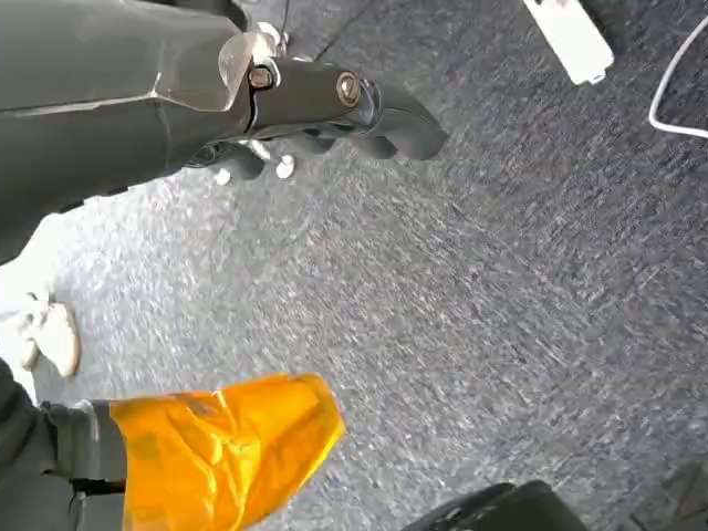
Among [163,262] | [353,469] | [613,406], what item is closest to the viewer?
[613,406]

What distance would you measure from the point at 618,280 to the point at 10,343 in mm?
1664

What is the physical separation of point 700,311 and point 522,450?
0.260 meters

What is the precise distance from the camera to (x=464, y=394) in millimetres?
673

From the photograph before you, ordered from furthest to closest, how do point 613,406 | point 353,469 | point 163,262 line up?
point 163,262
point 353,469
point 613,406

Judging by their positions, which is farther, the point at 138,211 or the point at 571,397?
the point at 138,211

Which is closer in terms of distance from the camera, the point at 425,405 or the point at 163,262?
the point at 425,405

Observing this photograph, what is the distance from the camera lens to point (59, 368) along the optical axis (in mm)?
1326

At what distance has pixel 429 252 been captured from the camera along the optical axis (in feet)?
2.470

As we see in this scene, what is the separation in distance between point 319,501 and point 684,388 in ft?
1.764

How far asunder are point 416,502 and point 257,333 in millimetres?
429

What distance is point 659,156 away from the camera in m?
0.604

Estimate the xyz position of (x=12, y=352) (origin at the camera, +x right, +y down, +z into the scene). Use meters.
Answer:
(-1.095, 0.279, 1.434)

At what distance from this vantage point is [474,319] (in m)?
0.689

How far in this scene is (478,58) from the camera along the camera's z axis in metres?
0.782

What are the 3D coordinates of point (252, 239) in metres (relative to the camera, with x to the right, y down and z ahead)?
(-0.217, -0.055, 0.999)

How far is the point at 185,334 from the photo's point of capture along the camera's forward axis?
1.059m

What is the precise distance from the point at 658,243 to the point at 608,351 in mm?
140

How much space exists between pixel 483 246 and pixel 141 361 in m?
0.876

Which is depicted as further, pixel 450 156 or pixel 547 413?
pixel 450 156

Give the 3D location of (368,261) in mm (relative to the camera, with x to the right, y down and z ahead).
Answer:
(24, -7, 814)

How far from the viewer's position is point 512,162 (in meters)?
0.709

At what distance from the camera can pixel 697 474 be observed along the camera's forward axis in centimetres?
50.5
